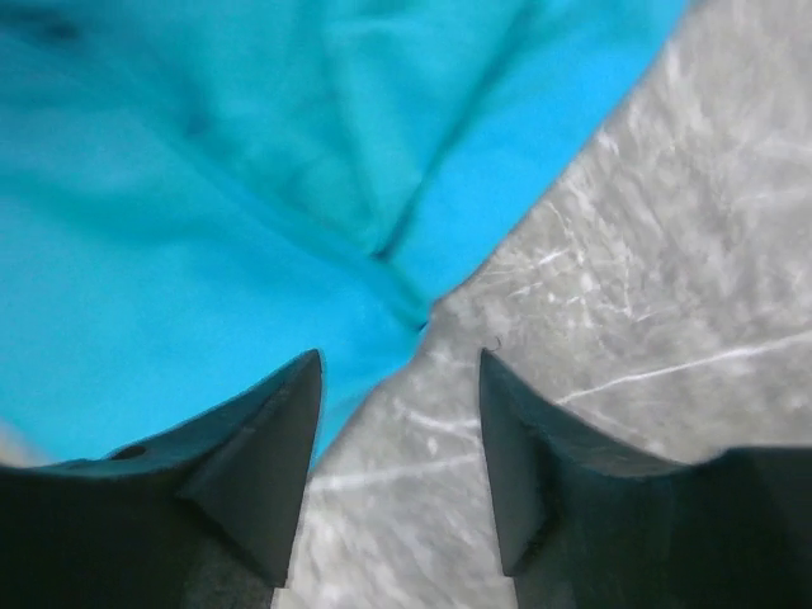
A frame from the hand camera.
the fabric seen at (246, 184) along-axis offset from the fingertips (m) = 0.095
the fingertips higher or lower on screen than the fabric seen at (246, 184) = lower
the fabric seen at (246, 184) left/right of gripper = left
